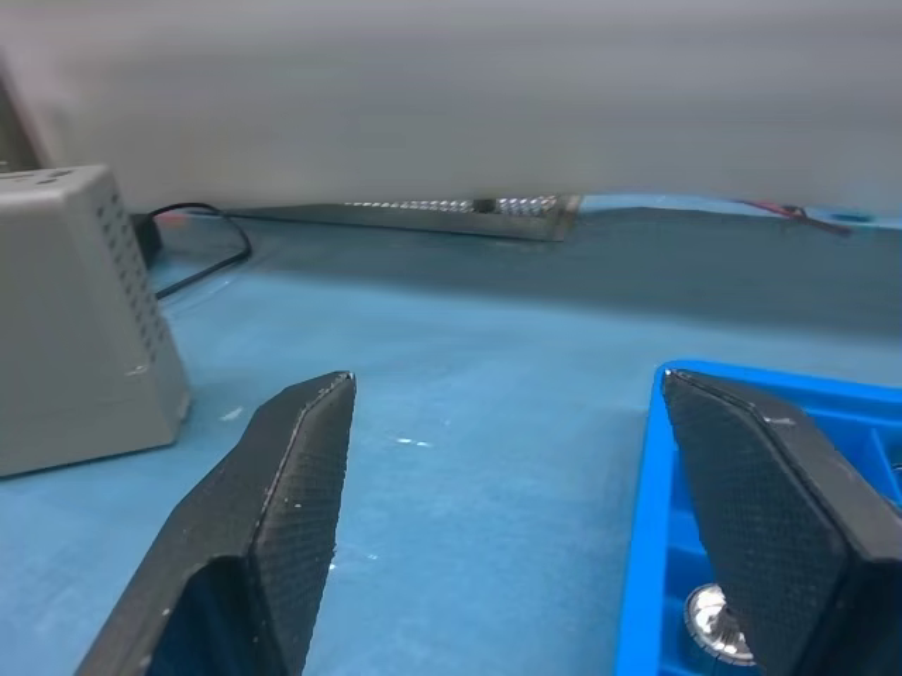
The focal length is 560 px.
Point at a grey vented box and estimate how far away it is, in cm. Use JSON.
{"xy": [92, 303], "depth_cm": 31.9}
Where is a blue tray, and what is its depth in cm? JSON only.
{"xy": [663, 507], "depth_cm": 23.4}
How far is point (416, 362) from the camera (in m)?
0.443
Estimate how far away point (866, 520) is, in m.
0.061
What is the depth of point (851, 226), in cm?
63.9
